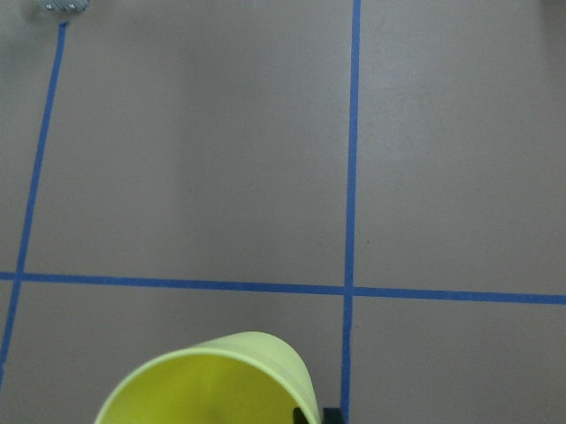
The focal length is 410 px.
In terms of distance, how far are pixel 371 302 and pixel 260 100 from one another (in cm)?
28.3

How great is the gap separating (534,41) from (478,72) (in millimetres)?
85

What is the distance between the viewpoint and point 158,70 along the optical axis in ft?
1.77

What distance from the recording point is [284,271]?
46.9 cm

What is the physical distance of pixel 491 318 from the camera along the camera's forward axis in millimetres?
443

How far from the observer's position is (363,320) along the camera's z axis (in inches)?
17.78

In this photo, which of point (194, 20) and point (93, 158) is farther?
point (194, 20)

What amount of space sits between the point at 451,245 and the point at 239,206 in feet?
0.82

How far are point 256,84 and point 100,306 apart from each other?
13.01 inches

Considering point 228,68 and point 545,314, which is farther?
point 228,68

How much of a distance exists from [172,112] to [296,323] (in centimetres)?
30.5

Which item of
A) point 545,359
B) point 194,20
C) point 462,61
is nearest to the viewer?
point 545,359

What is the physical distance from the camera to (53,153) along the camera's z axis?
52.2 centimetres

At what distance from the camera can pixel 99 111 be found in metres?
0.53

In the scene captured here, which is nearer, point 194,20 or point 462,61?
point 462,61

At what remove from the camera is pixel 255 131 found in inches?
20.11

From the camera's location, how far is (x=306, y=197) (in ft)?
1.60

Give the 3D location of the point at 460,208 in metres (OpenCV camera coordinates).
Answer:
(0.205, -0.003, 0.472)

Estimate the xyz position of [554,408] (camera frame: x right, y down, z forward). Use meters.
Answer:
(0.280, 0.205, 0.419)

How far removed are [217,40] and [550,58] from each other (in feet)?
1.39

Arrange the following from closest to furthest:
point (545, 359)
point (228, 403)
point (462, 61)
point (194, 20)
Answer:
1. point (228, 403)
2. point (545, 359)
3. point (462, 61)
4. point (194, 20)

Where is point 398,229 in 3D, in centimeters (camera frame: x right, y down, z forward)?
(13.3, 2.2, 47.1)

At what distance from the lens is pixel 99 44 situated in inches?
21.82
